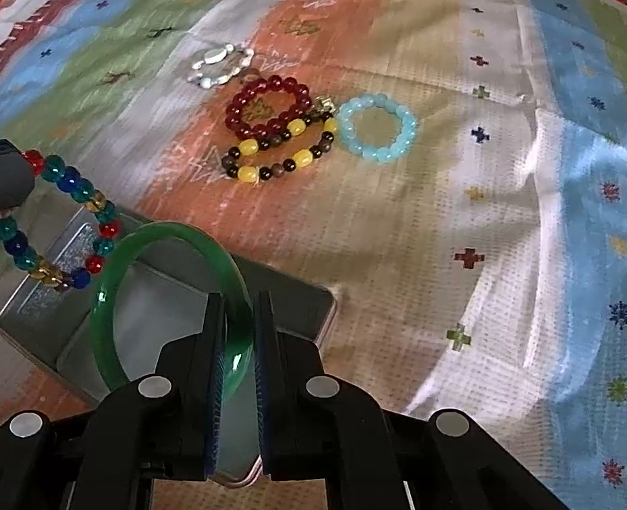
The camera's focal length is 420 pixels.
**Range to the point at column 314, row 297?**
17.8 centimeters.

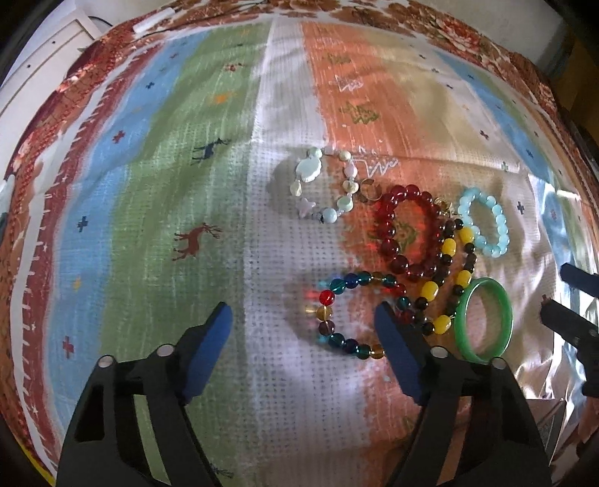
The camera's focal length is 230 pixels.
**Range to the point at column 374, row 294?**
14.1 centimeters.

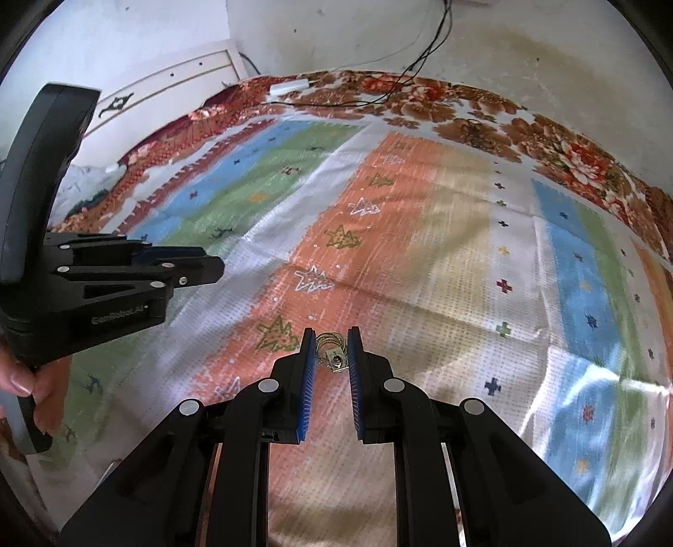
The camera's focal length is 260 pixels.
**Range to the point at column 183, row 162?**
46.2 centimeters.

